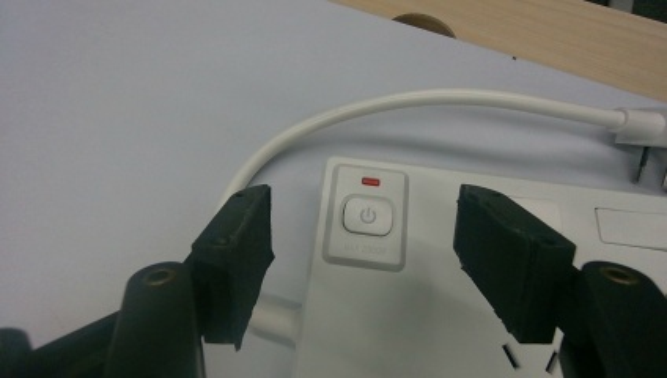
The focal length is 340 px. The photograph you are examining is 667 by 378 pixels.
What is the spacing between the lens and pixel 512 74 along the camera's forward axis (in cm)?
18.7

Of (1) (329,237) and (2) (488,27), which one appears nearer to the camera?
(1) (329,237)

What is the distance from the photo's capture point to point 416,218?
0.13 meters

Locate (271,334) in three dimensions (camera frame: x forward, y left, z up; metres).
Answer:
(0.134, 0.024, -0.057)

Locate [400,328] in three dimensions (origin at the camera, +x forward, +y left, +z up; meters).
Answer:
(0.113, -0.022, -0.047)

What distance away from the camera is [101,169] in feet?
0.52

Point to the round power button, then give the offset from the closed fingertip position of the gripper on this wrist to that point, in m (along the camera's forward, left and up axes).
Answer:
(367,214), offset (0.013, -0.004, -0.003)

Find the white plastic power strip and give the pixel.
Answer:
(441, 315)

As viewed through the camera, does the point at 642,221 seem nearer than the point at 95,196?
Yes

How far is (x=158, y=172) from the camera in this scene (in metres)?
0.16

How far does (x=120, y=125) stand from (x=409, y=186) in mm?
143

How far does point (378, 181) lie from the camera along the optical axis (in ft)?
0.43

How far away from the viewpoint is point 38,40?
7.38 inches

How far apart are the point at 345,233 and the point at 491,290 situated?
0.05 metres

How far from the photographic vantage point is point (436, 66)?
0.19 m

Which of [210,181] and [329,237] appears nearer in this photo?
[329,237]

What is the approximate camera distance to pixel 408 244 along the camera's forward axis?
0.12 m

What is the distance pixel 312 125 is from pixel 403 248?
0.07 m

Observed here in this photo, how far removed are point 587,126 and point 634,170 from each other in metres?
0.03
